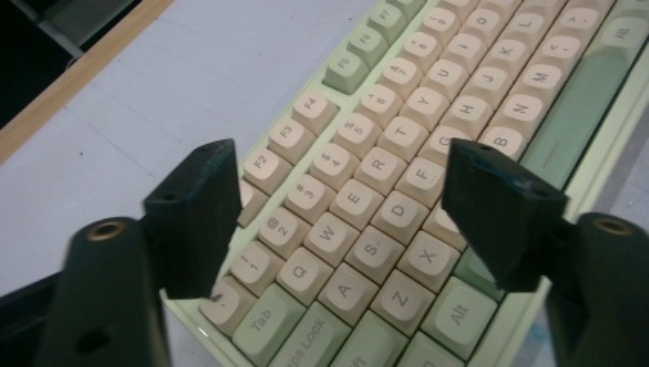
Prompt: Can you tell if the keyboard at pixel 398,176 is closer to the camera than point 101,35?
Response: Yes

